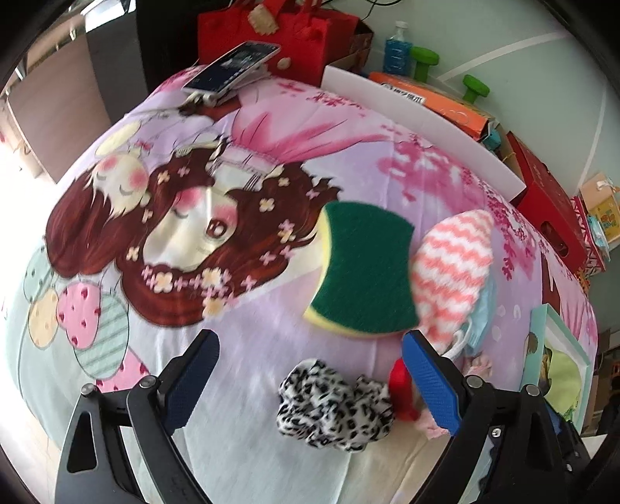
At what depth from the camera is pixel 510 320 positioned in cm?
20.3

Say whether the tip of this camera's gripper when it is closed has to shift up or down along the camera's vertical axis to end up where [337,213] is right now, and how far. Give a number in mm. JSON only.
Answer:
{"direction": "up", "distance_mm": 74}

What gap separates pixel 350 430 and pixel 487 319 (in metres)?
0.15

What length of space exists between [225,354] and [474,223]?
8.75 inches

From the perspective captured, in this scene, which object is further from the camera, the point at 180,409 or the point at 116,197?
the point at 116,197

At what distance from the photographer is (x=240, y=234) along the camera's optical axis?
0.600 feet

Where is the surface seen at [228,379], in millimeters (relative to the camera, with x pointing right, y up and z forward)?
(-54, -76, 142)

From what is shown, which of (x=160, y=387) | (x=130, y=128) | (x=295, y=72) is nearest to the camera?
(x=160, y=387)

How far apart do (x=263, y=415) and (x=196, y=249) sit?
0.13m

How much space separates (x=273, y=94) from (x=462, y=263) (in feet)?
1.05

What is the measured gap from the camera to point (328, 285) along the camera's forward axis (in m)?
0.15

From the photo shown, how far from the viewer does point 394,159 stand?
0.837 ft

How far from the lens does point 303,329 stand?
6.44 inches

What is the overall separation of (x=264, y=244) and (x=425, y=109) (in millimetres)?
333

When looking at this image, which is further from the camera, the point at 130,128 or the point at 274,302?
the point at 130,128

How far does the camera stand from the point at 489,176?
30.5cm

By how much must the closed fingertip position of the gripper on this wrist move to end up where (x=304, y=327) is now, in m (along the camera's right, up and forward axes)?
(-0.003, -0.008, 0.034)

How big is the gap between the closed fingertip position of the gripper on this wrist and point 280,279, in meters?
0.06

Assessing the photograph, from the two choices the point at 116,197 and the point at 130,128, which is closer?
the point at 116,197

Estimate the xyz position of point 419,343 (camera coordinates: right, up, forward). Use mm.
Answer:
(50, -34, 95)

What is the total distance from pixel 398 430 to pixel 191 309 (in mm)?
182

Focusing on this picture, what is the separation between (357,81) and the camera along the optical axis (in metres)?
0.29

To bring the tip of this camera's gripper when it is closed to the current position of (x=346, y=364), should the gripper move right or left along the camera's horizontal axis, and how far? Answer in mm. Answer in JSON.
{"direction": "right", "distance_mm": 27}

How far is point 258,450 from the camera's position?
0.12 meters

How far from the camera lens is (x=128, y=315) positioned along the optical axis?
5.63 inches

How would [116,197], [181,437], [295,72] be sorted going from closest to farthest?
[181,437] → [116,197] → [295,72]

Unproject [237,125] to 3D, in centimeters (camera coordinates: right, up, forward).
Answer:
(-8.3, 16.6, 23.4)
